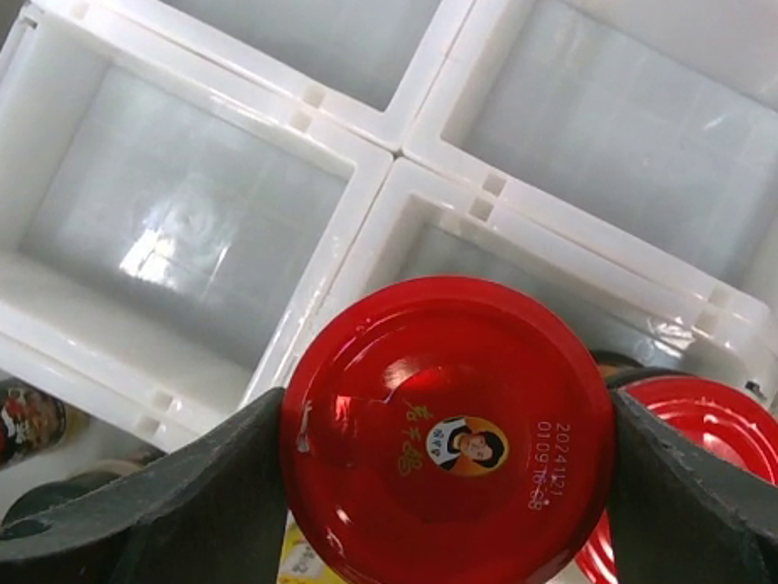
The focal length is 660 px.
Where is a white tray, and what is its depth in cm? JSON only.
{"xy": [334, 4], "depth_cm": 30.9}
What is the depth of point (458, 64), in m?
0.232
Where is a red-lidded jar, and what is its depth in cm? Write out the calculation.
Pixel: (446, 427)
Edge pixels: (282, 445), (613, 445)
Size in the image = 613 − 282 = 331 px
Real size ≈ 6.3 cm
Distance = focal length × real size / size in the image = 660 × 6.3 / 331 = 12.6 cm
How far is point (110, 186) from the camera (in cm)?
30.9
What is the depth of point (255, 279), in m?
0.310
